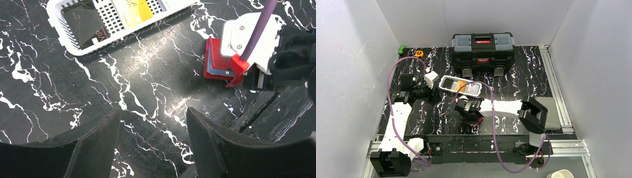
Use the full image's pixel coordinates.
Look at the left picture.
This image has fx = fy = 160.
1. How much further along its pointing direction must the tool tip go to reach the level of the black card at [84, 22]? Give it in m. Leave out the unit.
0.195
2. you're the gripper. is the orange card at [132, 9] less than 0.1 m from your fingertips? True or false?
false
3. Give the lateral move that would center the gripper on the black card at [84, 22]. Give it in m. Leave out the unit. Use signs: + is right.
-0.125
